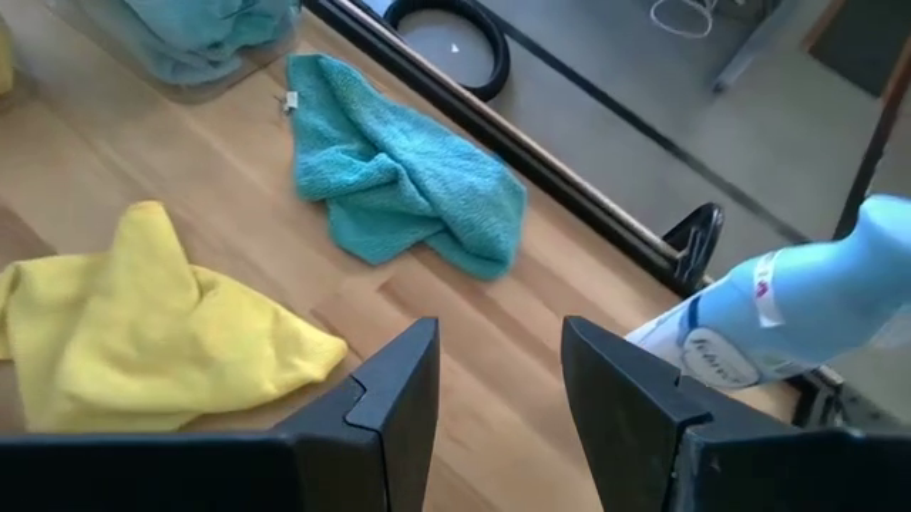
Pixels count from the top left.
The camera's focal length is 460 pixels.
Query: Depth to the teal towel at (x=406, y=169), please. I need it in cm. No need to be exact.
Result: 39 centimetres
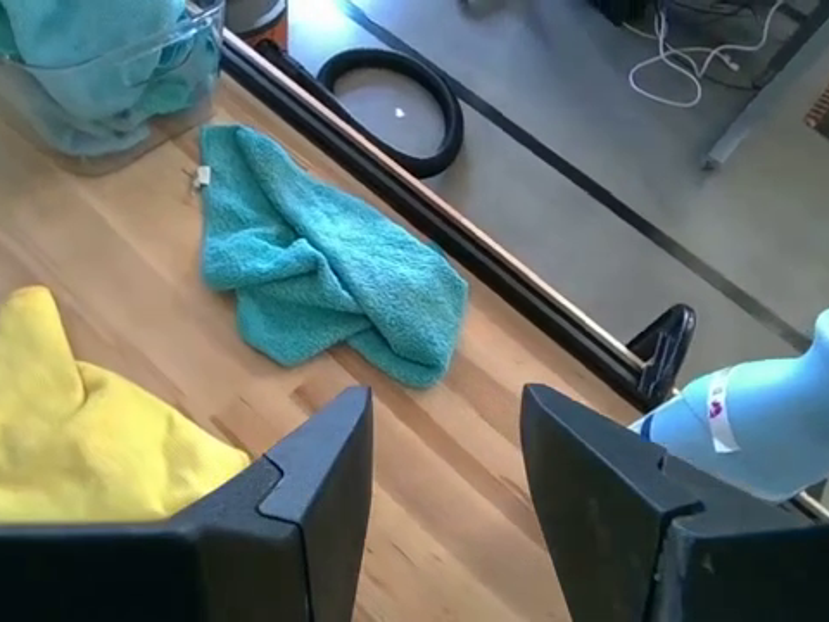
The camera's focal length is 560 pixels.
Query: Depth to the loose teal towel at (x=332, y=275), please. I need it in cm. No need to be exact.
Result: 39 centimetres
